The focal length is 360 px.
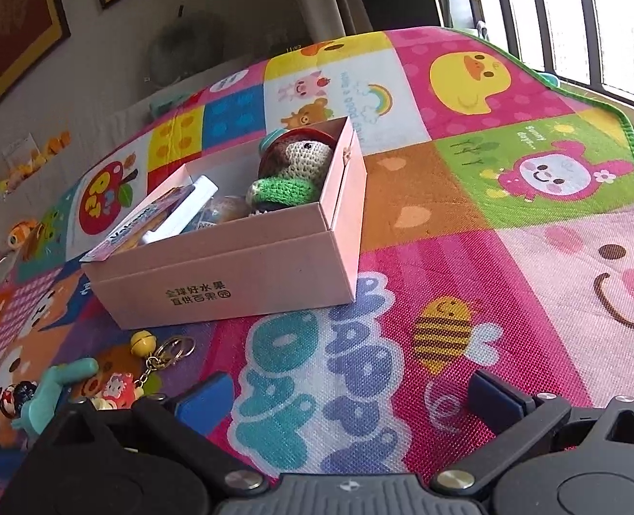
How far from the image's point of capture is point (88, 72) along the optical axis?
1.191 meters

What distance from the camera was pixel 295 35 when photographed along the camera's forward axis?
1.023 metres

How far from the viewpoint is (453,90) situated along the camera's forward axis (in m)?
0.418

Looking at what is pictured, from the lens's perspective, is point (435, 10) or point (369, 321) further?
point (435, 10)

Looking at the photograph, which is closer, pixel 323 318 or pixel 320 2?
pixel 323 318

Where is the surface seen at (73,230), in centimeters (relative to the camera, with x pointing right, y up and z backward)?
(-42.8, 5.7, -52.5)

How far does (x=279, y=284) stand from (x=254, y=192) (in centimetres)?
6.7

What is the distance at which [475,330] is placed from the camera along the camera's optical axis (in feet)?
0.551

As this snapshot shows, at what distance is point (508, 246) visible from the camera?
0.703 ft

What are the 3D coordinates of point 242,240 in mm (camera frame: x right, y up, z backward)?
(-41, 10, -197)

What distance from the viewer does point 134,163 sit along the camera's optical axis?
516mm

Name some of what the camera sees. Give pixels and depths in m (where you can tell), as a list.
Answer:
- pink cardboard box [248,272]: 0.208 m
- yellow bell keychain [144,342]: 0.228 m
- crocheted doll [292,166]: 0.259 m
- flat packet [152,224]
- teal toy [58,388]: 0.219 m

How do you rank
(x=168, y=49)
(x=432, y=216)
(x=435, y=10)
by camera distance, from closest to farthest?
(x=432, y=216), (x=435, y=10), (x=168, y=49)

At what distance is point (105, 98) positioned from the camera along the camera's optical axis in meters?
1.241

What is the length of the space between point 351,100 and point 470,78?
0.552 feet

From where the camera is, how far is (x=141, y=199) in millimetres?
494

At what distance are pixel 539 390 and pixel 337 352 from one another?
0.342 ft

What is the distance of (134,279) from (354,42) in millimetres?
478
